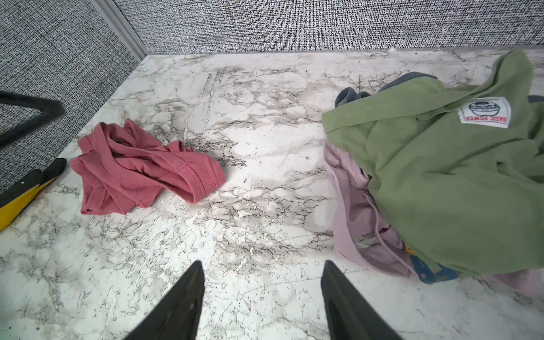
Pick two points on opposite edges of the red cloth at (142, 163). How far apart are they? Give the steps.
Physical size ≈ 24.7 cm
Edges: (77, 173), (205, 154)
Size in pixels = √((205 − 77)² + (173 − 154)²) = 129 px
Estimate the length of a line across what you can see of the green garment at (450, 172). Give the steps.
Physical size ≈ 20.5 cm
Edges: (423, 76), (478, 273)
Size in pixels = √((478 − 423)² + (273 − 76)²) = 205 px
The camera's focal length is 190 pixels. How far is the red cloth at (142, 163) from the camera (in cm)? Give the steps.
Distance = focal length × physical size ÷ size in pixels = 190 × 24.7 ÷ 129 = 36.4 cm
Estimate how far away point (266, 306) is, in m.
0.244
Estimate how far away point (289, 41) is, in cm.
50.9
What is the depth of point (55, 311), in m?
0.309
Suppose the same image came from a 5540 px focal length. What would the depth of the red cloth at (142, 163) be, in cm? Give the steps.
Distance = focal length × physical size ÷ size in pixels = 5540 × 24.7 ÷ 129 = 1060.8 cm
